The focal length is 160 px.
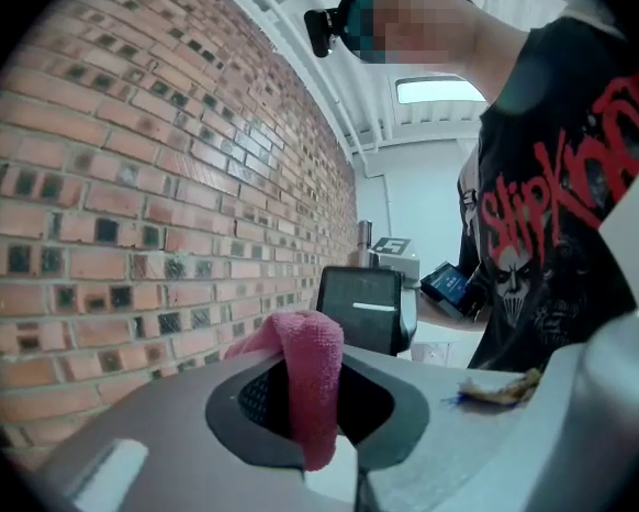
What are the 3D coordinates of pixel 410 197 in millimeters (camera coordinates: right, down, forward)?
(987, -651, 1630)

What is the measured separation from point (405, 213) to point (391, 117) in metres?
1.128

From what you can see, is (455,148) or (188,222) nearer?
(188,222)

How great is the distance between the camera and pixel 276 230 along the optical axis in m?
0.640

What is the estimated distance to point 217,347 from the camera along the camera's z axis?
386 mm

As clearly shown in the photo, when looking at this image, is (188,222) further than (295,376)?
Yes

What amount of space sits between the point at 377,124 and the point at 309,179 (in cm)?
115.8

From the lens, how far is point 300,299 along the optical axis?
30.32 inches

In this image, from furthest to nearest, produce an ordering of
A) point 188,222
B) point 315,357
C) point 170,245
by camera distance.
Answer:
point 188,222, point 170,245, point 315,357

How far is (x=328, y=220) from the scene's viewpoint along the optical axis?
3.649 feet

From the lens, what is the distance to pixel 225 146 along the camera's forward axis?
1.383ft

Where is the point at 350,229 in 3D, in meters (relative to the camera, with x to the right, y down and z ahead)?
(0.307, -0.266, 1.605)

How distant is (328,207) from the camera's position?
1.121 metres

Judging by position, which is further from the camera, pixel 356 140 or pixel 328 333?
pixel 356 140

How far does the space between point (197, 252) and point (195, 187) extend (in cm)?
16.6

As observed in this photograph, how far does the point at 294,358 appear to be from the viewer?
78 millimetres

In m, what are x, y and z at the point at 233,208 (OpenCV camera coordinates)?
(-0.259, -0.145, 0.462)

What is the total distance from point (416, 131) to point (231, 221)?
7.115 feet

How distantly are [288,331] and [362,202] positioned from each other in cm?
195.6

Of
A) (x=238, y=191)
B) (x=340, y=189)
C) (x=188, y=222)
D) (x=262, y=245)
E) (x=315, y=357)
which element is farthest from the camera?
(x=340, y=189)

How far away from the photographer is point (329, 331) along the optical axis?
3.15 inches

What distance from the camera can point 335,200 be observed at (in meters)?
1.248

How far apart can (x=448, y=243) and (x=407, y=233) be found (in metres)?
0.444
